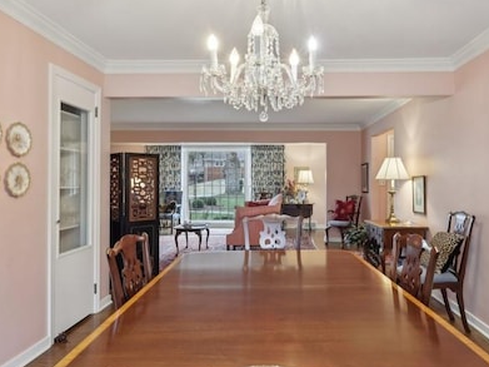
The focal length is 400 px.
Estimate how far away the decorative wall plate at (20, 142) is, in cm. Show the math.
Opposite edges: (19, 122), (19, 157)
True span ≈ 24.4 cm
Span in the image = 157 - 122 = 35 px
Depth = focal length · true span / span in the image = 400 · 24.4 / 35 = 278.9 cm
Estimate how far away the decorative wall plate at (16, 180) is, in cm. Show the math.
Opposite edges: (17, 162), (17, 197)
True span ≈ 24.1 cm
Span in the image = 197 - 162 = 35 px
Depth = focal length · true span / span in the image = 400 · 24.1 / 35 = 275.4 cm
